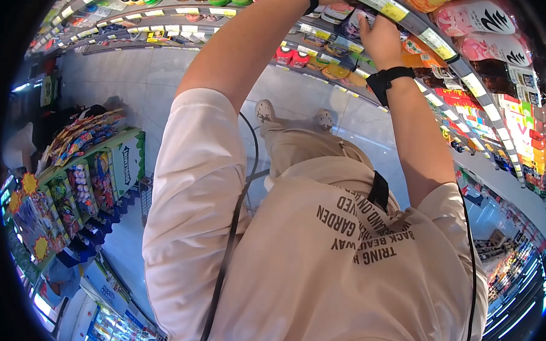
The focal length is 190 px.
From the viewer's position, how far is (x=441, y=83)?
340 mm

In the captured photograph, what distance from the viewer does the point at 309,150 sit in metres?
0.520

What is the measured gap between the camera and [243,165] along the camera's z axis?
0.712ft

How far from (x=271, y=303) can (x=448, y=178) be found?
310 mm

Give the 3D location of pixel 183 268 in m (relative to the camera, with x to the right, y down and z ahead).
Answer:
(-0.072, 0.076, 0.122)

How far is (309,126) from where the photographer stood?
4.479 feet

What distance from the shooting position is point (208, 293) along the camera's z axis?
11.8 cm

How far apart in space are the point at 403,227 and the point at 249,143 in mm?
1214

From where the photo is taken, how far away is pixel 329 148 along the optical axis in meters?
0.523

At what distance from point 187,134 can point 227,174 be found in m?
0.055

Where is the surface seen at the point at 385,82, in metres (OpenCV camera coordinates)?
(0.192, -0.156, 0.260)

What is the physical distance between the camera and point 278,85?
1.194m

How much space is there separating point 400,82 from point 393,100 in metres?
0.036

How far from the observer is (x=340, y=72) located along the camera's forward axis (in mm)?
853

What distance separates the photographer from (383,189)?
13.38 inches

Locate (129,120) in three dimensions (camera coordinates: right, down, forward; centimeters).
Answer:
(-129.7, -44.5, 128.8)
